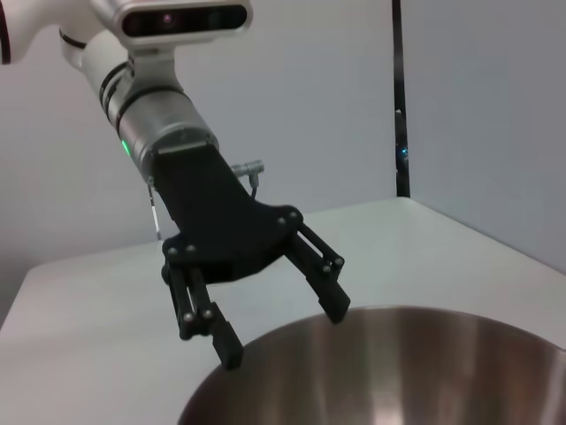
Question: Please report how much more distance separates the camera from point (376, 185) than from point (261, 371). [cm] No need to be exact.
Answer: The gap is 57 cm.

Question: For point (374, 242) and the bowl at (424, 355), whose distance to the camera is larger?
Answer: Point (374, 242), I'd say.

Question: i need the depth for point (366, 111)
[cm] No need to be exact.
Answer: Point (366, 111) sits about 86 cm away.

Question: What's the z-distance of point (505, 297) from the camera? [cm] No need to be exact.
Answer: Approximately 55 cm.

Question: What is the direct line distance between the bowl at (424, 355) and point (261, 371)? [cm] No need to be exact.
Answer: It's about 11 cm.

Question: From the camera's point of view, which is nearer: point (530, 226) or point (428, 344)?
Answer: Point (428, 344), it seems.

